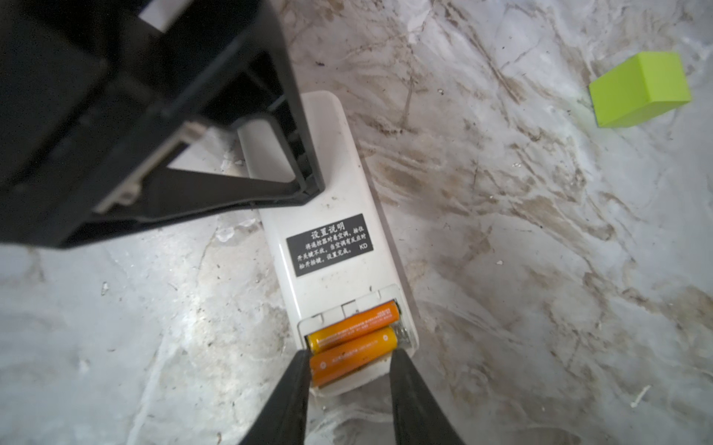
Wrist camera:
If I want to set a napkin beside the remote control on the side away from the green cube near (641, 88), which side of the remote control is that in the image, left or right? -> left
Viewing this image upside down (turned, not mirrored), which side of the remote control is the green cube near (641, 88) on, left or right? -> left
